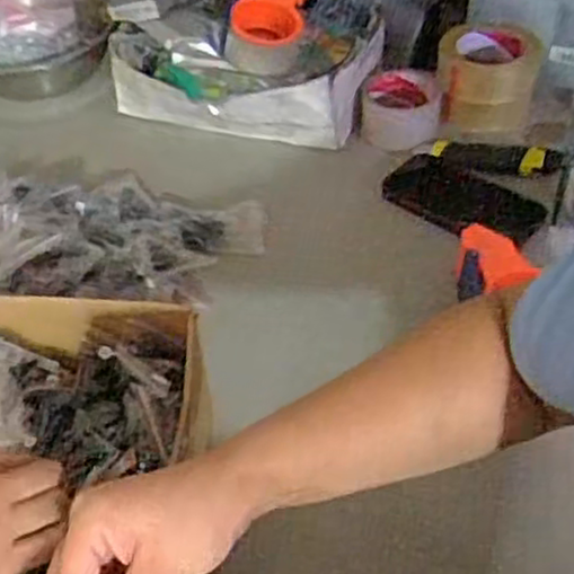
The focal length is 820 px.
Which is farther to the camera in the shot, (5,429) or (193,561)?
(5,429)

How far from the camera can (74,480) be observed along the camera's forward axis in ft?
1.93

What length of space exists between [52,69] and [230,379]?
1.925ft

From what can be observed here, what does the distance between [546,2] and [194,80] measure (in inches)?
19.81

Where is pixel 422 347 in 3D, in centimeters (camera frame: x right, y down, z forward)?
(7.6, 3.4, 46.6)

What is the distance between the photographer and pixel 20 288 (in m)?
0.78

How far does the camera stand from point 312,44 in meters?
0.94

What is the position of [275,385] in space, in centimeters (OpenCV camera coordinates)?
(-1.1, 9.4, 79.4)

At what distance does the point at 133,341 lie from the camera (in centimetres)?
66.4

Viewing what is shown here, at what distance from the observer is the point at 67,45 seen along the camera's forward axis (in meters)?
1.16

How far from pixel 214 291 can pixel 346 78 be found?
12.42 inches

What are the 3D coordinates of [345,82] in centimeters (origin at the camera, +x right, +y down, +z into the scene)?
(6.6, -23.3, 94.5)

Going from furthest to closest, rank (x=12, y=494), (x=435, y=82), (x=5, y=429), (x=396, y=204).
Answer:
(x=435, y=82) → (x=396, y=204) → (x=5, y=429) → (x=12, y=494)

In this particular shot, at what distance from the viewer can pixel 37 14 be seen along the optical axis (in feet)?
3.68

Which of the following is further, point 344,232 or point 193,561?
point 344,232

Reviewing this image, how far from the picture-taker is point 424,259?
0.87 m

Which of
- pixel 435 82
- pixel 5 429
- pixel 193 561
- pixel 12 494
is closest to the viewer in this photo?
pixel 193 561

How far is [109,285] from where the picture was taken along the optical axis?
2.600 feet

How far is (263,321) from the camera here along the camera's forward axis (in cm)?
80.9

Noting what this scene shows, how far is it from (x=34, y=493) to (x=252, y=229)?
453 mm

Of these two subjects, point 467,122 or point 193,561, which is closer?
point 193,561

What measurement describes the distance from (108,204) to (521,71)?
0.51 meters

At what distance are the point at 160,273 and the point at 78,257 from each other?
8.1cm
